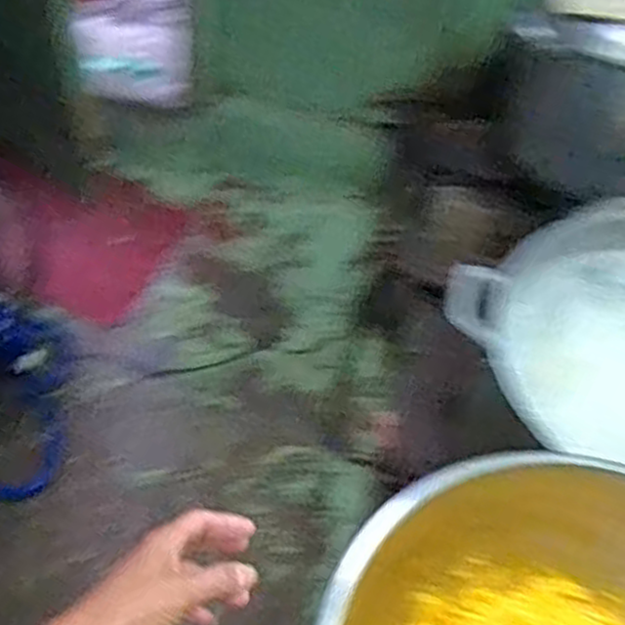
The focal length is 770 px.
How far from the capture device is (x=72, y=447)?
1.55m

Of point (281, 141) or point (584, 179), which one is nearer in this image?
point (584, 179)

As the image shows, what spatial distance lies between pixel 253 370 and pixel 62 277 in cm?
58.5

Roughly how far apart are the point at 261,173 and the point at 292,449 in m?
0.73

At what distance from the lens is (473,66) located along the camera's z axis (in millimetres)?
1614

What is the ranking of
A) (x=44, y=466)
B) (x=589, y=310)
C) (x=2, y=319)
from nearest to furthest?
1. (x=589, y=310)
2. (x=2, y=319)
3. (x=44, y=466)

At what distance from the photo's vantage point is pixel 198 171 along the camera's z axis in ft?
6.74

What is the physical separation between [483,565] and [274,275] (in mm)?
1160

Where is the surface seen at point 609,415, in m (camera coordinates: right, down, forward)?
(0.315, 0.111, 0.852)

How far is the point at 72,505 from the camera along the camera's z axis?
5.018 ft

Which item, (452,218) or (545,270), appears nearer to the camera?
(545,270)

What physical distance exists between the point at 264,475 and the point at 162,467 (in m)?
0.22

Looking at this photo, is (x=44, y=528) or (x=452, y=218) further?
(x=452, y=218)

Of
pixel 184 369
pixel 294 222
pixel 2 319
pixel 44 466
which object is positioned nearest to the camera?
pixel 2 319

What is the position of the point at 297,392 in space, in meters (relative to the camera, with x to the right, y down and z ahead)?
(-0.035, 0.172, 1.649)

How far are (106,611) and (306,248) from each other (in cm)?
146.8

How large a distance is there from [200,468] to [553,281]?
893 millimetres

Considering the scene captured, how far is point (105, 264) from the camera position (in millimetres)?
2007

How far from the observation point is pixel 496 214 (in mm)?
1698

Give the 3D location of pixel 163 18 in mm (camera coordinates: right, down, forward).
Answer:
(-415, -811, 2145)

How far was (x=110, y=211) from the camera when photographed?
193.9 cm

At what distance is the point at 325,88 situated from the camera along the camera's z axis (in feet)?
6.08

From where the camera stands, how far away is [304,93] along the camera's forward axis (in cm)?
187.8
